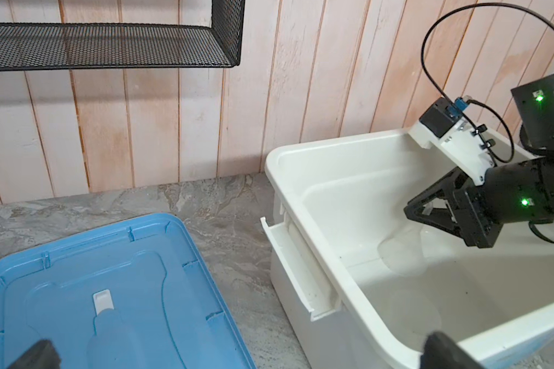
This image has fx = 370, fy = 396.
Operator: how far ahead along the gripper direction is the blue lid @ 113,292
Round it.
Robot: It's 26 cm.
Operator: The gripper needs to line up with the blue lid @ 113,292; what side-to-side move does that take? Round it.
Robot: 14 cm to the left, more or less.
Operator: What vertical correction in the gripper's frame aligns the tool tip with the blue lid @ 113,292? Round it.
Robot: Move 25 cm down.
